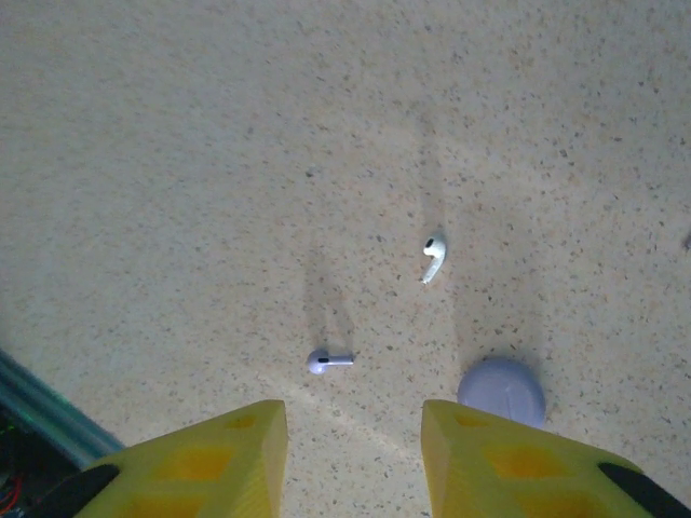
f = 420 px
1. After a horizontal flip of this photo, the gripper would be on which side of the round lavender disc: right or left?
right
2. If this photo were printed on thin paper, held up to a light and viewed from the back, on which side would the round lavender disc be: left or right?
left
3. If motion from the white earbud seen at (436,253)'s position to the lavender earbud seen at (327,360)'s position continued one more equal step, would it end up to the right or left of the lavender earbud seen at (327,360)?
left
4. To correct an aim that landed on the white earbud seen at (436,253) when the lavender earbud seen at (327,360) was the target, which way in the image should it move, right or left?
left
